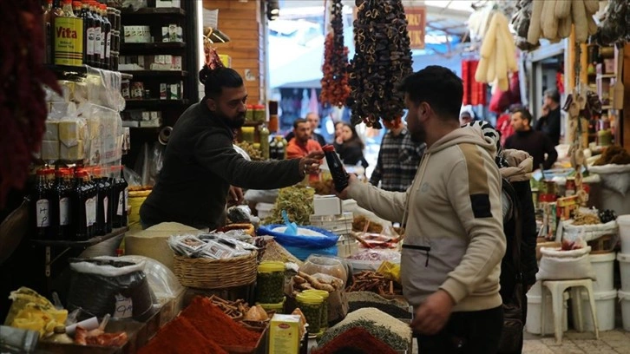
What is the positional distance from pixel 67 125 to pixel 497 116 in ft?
47.7

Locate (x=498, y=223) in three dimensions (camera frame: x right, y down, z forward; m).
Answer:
(0.67, 0.17, 2.94)

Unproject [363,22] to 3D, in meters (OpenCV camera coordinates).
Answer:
(0.34, -1.10, 5.76)

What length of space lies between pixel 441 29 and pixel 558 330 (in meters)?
11.2

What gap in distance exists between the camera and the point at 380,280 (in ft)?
16.6

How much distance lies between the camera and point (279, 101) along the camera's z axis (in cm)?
2031

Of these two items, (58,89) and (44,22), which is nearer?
(58,89)

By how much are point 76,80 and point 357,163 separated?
8.60 meters

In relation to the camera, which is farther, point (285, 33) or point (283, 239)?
point (285, 33)

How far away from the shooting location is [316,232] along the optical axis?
207 inches

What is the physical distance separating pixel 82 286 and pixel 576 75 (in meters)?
6.11

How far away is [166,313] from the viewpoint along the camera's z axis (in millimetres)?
3445

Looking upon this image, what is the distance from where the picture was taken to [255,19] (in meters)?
10.9

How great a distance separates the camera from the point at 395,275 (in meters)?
5.03

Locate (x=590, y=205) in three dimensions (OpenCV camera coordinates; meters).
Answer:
(2.89, 0.30, 8.48)

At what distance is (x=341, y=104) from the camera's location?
394 inches

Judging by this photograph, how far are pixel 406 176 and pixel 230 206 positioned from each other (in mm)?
2466

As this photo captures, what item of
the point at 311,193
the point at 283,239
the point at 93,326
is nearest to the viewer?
the point at 93,326

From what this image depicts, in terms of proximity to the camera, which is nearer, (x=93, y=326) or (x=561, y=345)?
(x=93, y=326)

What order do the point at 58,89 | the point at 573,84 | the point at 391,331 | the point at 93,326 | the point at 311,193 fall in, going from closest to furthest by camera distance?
1. the point at 58,89
2. the point at 93,326
3. the point at 391,331
4. the point at 311,193
5. the point at 573,84

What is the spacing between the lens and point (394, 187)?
8453mm

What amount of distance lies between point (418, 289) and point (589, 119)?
584 centimetres

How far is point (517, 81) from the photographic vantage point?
53.1 ft
